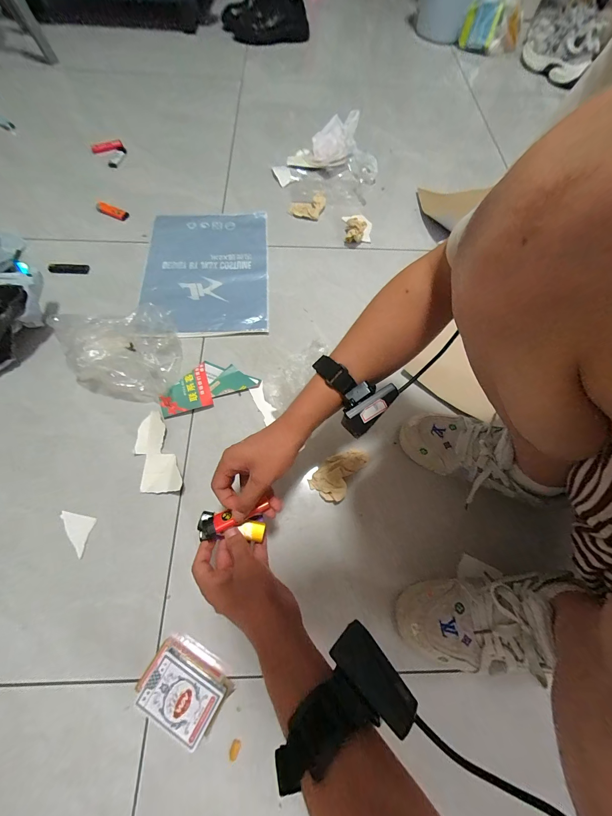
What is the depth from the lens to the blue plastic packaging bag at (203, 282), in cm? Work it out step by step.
Edges: (144, 274), (268, 274)
True size across the line of sight ~ 27.4 cm
Size in pixels = 268 - 144 = 124 px
Focal length ~ 300 px
Depth = focal length * true size / size in pixels = 300 * 27.4 / 124 = 66.3 cm
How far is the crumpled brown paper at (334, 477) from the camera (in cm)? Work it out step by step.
Edges: (361, 451), (325, 501)
True size across the line of sight ~ 10.3 cm
Size in pixels = sqrt((361 - 325)**2 + (501 - 451)**2) = 62 px
Depth = focal length * true size / size in pixels = 300 * 10.3 / 62 = 49.8 cm
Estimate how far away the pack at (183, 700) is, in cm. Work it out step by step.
Edges: (208, 650), (160, 726)
True size across the line of sight ~ 11.1 cm
Size in pixels = sqrt((208 - 160)**2 + (726 - 650)**2) = 90 px
Depth = focal length * true size / size in pixels = 300 * 11.1 / 90 = 37.0 cm
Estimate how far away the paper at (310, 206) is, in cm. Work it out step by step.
Edges: (289, 214), (326, 199)
True size across the line of sight ~ 9.9 cm
Size in pixels = sqrt((326 - 289)**2 + (214 - 199)**2) = 40 px
Depth = focal length * true size / size in pixels = 300 * 9.9 / 40 = 74.2 cm
